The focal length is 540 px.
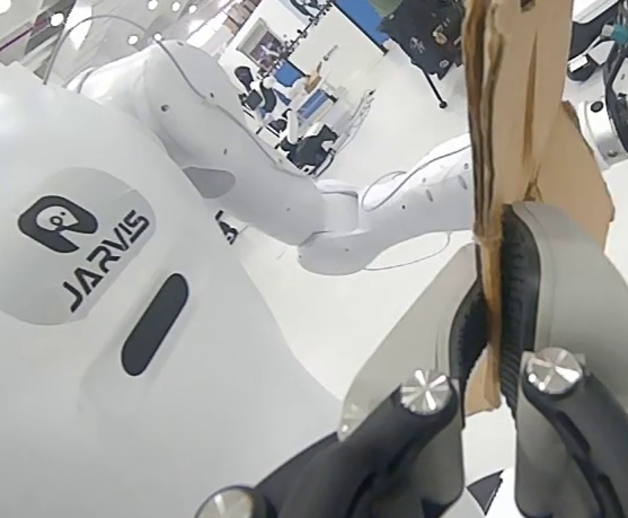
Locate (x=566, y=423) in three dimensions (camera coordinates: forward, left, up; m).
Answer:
(0.072, -0.037, -0.024)

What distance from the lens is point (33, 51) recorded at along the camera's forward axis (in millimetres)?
5707

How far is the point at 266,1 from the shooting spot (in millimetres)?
5568

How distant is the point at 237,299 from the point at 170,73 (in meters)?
0.204

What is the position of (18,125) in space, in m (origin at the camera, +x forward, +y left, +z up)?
(0.356, 0.163, 0.075)

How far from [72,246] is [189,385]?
0.113 meters

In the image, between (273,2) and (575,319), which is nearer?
(575,319)

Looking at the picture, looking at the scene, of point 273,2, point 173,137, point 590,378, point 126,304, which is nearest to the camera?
point 590,378

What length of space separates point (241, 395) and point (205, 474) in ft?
0.190

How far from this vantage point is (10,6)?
5315 millimetres

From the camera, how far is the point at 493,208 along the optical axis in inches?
4.13

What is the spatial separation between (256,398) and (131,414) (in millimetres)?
105

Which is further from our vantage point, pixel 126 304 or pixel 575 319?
pixel 126 304

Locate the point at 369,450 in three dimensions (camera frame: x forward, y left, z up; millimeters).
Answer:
(81, -9, -29)

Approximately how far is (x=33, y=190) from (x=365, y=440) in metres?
0.293

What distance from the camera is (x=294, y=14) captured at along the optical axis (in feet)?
18.084

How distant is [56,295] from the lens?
1.022 ft

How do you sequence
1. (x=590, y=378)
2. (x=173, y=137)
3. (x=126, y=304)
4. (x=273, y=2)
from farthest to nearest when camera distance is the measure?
(x=273, y=2) → (x=173, y=137) → (x=126, y=304) → (x=590, y=378)

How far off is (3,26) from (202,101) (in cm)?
582.7

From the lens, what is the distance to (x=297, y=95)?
5.270m

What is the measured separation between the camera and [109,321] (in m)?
0.329

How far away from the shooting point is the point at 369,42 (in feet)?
17.420

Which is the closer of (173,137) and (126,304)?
(126,304)
